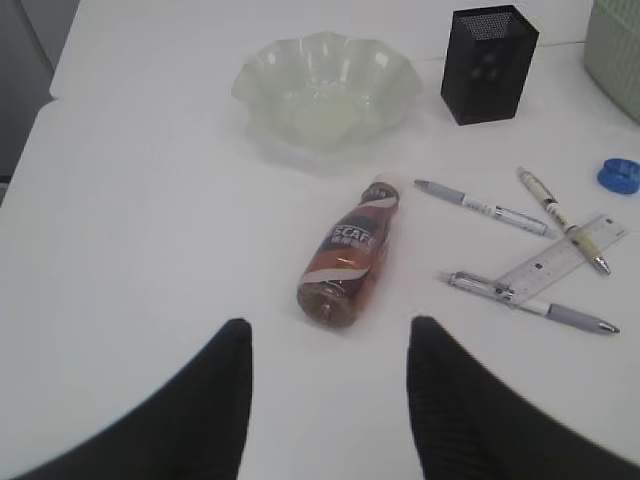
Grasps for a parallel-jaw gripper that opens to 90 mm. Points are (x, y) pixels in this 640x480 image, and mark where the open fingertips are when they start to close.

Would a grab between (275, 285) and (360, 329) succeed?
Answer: No

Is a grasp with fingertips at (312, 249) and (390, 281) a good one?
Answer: Yes

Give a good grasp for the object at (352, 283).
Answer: [[327, 229], [401, 252]]

